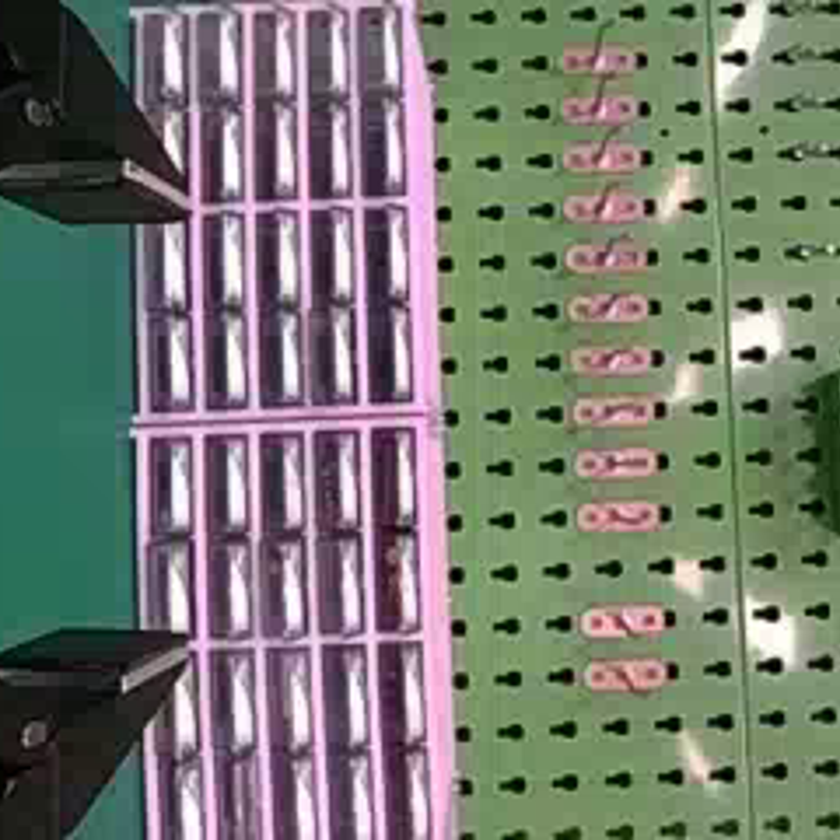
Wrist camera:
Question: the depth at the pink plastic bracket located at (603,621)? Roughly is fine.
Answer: About 0.72m.

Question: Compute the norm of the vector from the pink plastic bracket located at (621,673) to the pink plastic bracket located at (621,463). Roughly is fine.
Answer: 0.20m

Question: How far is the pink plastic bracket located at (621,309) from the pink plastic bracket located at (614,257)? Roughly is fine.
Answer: I'd say 0.05m.

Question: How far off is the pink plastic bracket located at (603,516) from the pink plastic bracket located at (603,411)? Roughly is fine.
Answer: Best guess: 0.10m.

